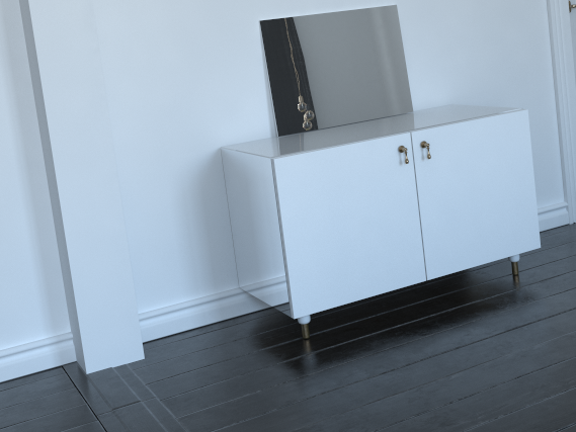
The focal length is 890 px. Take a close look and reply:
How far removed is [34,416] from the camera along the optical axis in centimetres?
317

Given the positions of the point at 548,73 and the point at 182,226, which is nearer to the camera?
the point at 182,226

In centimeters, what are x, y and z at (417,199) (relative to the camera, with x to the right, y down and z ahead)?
(52, -7, 357)

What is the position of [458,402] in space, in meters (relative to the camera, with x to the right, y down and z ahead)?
(0.53, 0.57, 2.81)

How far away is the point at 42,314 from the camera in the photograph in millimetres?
3566

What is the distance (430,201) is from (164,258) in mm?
1117

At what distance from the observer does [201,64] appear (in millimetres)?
3685

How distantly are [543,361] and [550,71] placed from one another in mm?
1968

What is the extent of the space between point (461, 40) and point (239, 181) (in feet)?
4.51

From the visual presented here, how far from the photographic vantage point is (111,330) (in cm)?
349

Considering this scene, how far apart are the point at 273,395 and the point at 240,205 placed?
2.96 ft

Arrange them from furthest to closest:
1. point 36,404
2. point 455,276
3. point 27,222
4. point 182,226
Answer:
point 455,276
point 182,226
point 27,222
point 36,404

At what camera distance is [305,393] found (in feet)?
9.98

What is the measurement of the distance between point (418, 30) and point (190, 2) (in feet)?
3.69

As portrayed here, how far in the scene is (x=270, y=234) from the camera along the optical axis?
344cm

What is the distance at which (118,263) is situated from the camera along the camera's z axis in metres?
3.46

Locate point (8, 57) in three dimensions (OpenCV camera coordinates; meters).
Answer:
(-1.05, -0.60, 3.36)

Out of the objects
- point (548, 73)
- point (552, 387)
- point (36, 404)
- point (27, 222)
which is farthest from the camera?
point (548, 73)

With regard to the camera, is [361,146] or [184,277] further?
[184,277]

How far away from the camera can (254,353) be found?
346cm

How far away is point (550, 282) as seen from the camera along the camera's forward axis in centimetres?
378

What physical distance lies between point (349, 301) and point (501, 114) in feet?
3.33

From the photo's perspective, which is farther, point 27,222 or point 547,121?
point 547,121
